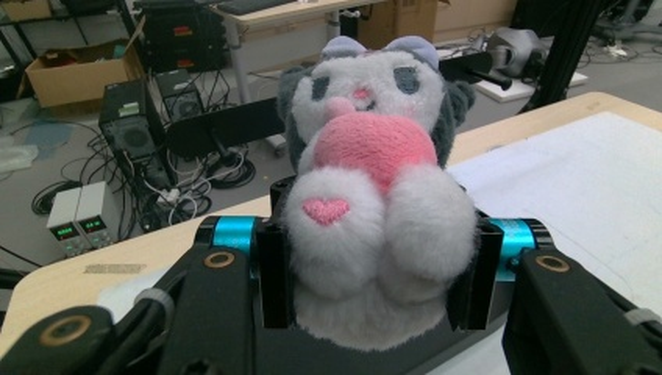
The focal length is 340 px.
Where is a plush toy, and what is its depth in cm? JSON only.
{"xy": [380, 214], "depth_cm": 7.0}
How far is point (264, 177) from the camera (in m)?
1.572
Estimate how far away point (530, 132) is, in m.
0.576
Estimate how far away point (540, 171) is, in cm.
45.9
